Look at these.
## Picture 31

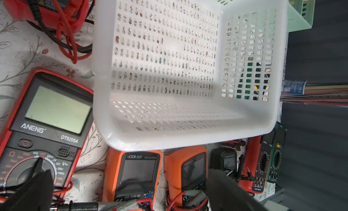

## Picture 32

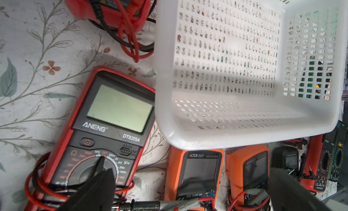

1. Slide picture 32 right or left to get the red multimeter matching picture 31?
Left.
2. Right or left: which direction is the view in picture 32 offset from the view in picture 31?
Left.
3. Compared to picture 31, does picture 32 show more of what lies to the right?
No.
